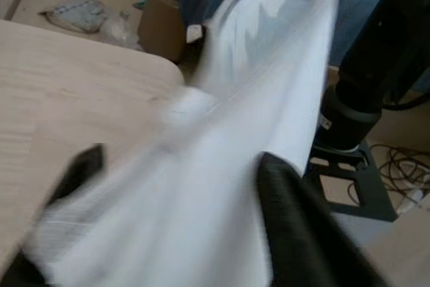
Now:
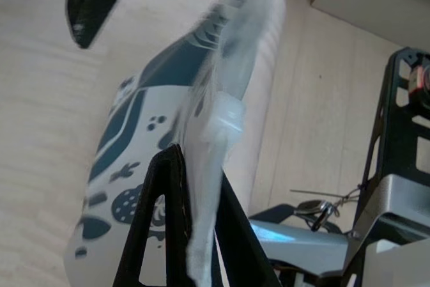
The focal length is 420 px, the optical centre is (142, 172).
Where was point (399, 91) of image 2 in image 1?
hidden
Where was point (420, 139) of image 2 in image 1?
[322, 176]
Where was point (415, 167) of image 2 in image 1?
[328, 199]
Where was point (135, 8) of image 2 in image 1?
[54, 91]
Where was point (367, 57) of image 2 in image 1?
hidden
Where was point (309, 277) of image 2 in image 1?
out of view
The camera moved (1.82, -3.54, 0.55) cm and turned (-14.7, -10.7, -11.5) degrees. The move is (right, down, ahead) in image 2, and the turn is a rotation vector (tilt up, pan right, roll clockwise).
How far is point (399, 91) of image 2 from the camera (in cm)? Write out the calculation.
Match in image 1: hidden, so can't triangulate
Depth ≈ 55.7 cm
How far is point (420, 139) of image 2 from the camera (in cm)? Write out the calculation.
Match in image 1: (322, 176)
Lens distortion: too large to triangulate
Depth ≈ 53.1 cm
